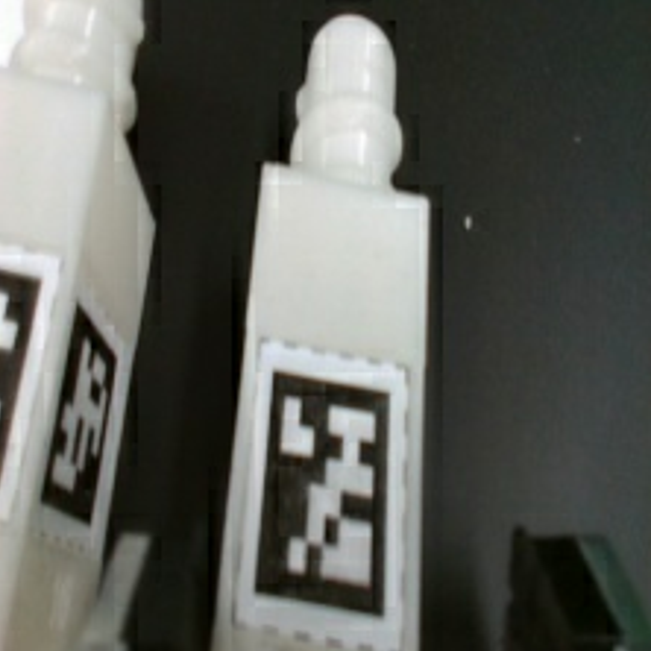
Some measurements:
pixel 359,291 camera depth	0.081 meters
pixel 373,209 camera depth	0.084 meters
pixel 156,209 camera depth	0.115 meters
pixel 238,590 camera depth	0.070 meters
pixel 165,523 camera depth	0.100 meters
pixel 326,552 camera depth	0.072 meters
